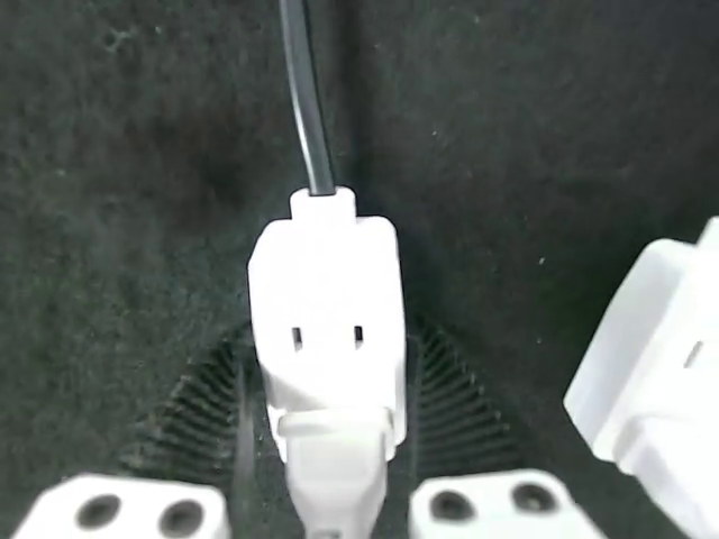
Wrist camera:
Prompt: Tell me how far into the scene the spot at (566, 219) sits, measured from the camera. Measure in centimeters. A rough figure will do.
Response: 11 centimeters, roughly.

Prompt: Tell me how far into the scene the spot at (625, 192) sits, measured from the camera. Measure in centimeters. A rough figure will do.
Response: 11 centimeters, roughly.

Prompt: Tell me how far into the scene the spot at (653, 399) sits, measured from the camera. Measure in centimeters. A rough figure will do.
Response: 12 centimeters, roughly.

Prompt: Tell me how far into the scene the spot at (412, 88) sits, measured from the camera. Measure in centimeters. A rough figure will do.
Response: 10 centimeters, roughly.

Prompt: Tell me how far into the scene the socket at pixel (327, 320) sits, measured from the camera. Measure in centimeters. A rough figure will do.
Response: 10 centimeters, roughly.

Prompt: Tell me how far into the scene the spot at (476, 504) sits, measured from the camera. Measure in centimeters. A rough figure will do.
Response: 7 centimeters, roughly.

